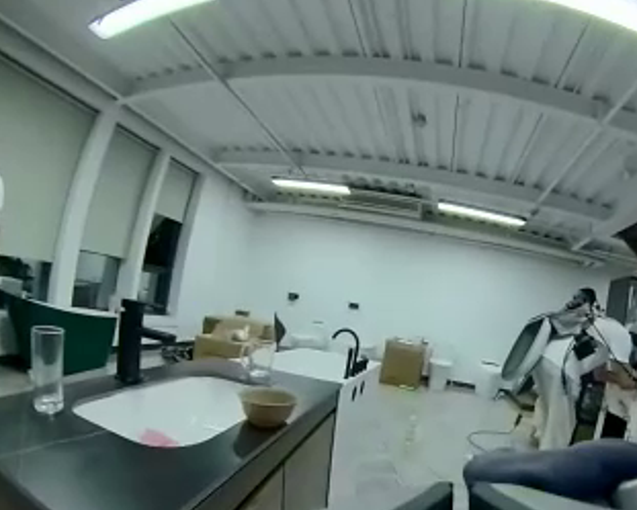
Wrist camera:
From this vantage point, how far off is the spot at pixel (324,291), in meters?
5.1 meters
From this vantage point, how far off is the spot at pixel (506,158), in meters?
3.0 meters
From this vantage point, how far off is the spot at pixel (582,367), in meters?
1.2 meters
